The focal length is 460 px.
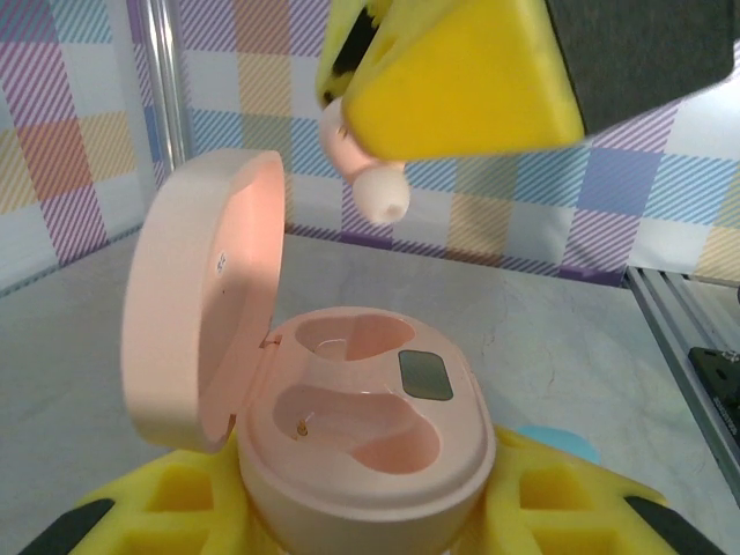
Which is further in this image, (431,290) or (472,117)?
(431,290)

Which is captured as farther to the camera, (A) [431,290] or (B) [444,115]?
(A) [431,290]

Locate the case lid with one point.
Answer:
[202, 306]

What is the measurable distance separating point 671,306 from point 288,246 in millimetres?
509

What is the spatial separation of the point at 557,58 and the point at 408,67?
2.1 cm

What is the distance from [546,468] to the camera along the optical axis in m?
0.065

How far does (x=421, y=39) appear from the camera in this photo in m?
0.066

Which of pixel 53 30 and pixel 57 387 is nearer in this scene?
pixel 57 387

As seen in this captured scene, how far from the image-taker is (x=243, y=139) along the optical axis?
2.447 feet

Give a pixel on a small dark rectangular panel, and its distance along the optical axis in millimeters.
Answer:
[424, 374], 76 millimeters

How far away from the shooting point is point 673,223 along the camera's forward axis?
62.2 centimetres

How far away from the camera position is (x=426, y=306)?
20.91 inches

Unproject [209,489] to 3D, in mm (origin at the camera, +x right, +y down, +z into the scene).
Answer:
(-21, 29, 62)

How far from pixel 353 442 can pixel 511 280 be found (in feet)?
1.880

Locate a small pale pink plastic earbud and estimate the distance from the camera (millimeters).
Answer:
[372,191], 95 millimeters

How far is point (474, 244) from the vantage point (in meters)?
0.714

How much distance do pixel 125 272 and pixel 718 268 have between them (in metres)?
0.800

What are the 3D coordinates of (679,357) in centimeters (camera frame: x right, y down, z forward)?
(32.4, 8.1, 46.1)

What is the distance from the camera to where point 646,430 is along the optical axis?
37.1 cm

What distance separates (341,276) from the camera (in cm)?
58.8
